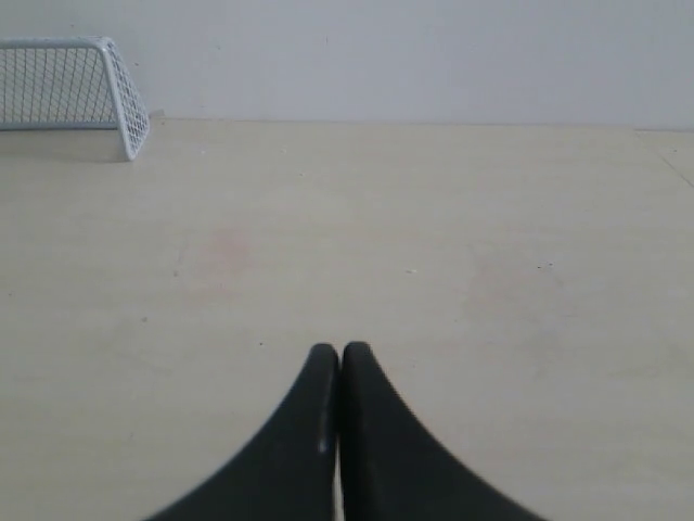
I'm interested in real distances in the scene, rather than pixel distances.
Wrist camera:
Say how far pixel (253, 102) is from pixel (499, 163). Tell me briefly.
Answer: Approximately 30.5 centimetres.
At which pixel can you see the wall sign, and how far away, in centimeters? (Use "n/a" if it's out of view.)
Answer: n/a
Locate the tabletop with one point. (Use "n/a" if it's out of view.)
Answer: (222, 250)
Depth to the goal, please. Answer in a sentence. (Use "n/a" if it's out of view.)
Answer: The goal sits about 60.3 centimetres away.
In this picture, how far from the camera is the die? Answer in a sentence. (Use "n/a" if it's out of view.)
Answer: n/a
